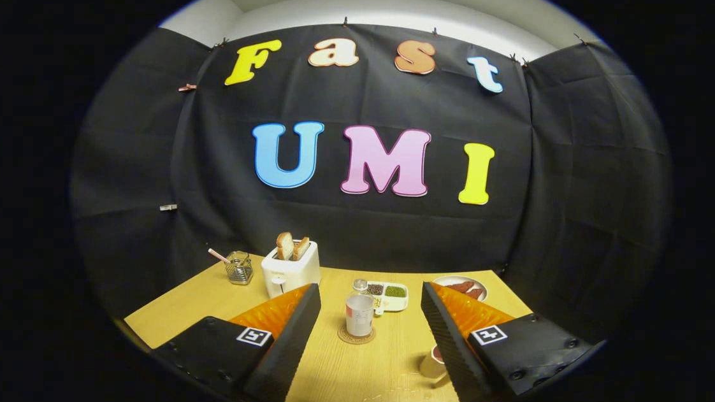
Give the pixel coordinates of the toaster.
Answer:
(290,271)

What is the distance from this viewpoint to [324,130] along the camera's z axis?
77.6 cm

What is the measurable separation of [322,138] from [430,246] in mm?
683

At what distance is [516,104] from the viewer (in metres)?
0.75

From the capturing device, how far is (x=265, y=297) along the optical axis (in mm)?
528

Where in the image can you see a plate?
(443,281)

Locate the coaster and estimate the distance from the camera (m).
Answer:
[356, 336], 0.381 m

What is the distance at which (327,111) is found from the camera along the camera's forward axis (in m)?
0.76

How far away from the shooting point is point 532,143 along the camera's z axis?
0.78 m

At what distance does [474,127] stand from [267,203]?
97.9 centimetres

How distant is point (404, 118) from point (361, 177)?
0.33m

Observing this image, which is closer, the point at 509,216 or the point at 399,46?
the point at 399,46

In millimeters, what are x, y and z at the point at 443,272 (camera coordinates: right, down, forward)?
(399, 387, 867)

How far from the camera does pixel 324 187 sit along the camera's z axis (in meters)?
0.81

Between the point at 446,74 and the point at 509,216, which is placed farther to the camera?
the point at 509,216

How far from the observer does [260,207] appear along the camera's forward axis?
2.696ft

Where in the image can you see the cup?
[433,365]

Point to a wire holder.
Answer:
(239, 267)

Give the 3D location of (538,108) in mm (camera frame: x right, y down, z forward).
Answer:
(979, -594, 698)

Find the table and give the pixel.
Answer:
[178,309]

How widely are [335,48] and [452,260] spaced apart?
1264 millimetres

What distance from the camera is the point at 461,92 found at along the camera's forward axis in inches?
29.38
